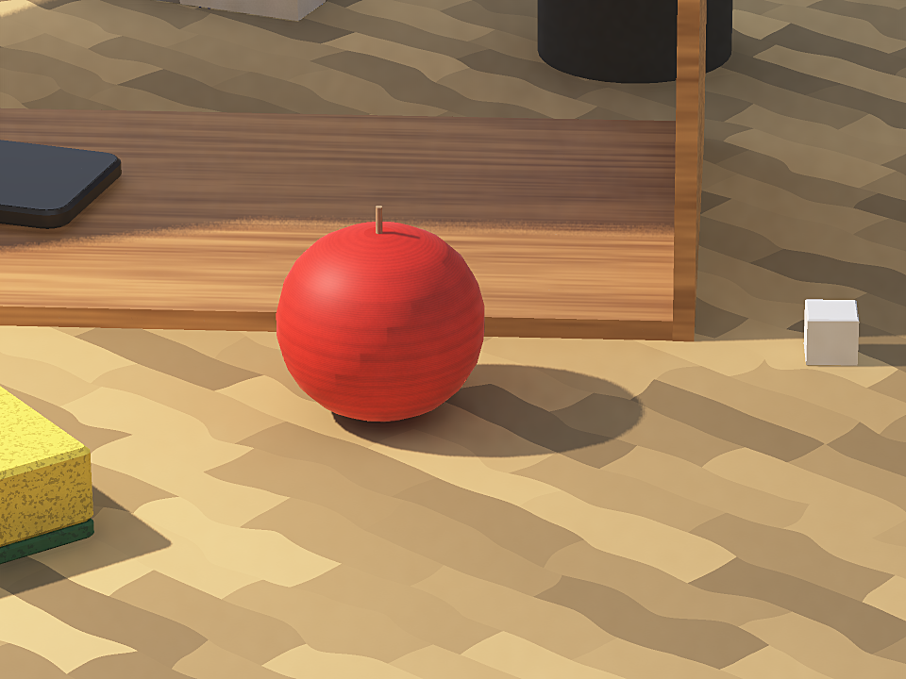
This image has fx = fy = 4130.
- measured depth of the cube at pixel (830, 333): 1.5 meters
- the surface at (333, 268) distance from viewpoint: 1.5 meters
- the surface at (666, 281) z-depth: 1.6 meters
